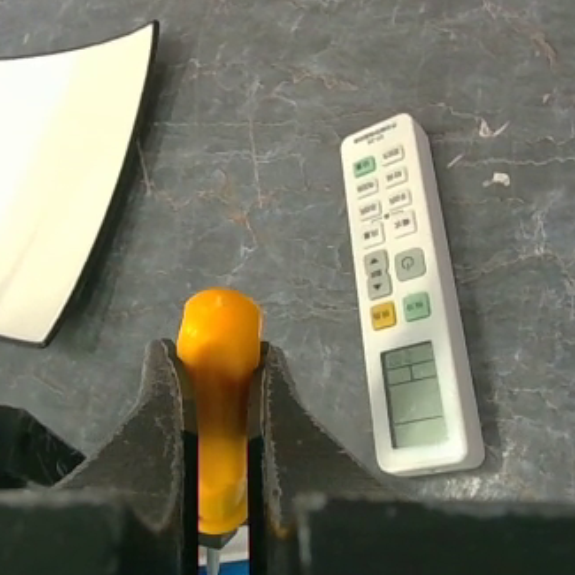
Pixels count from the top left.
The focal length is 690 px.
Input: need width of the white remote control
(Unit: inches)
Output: Roughly 1.5 in.
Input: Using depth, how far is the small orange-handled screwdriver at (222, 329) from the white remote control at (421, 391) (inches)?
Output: Roughly 6.0 in.
